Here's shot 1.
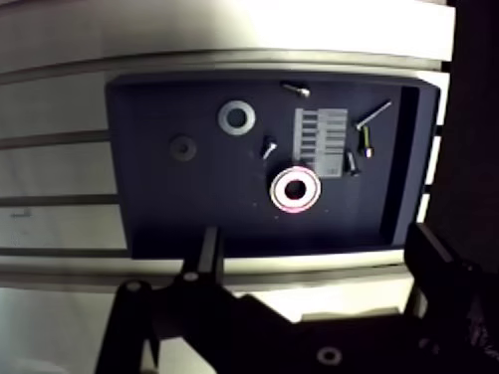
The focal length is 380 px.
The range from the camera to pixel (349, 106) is 245 mm.
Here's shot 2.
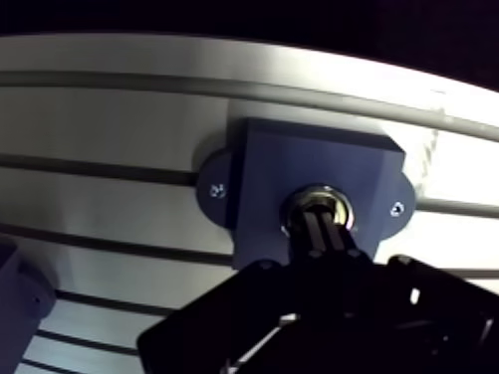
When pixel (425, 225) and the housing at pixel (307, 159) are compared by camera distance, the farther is pixel (425, 225).
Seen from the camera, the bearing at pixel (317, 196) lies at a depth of 175 mm.
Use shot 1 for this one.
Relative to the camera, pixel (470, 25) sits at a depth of 1070 mm.
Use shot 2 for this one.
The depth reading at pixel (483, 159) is 194 mm.
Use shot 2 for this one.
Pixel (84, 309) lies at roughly 245 mm from the camera.
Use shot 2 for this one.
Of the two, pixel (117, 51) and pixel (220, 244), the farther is pixel (220, 244).
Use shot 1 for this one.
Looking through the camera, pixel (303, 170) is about 254 mm away.
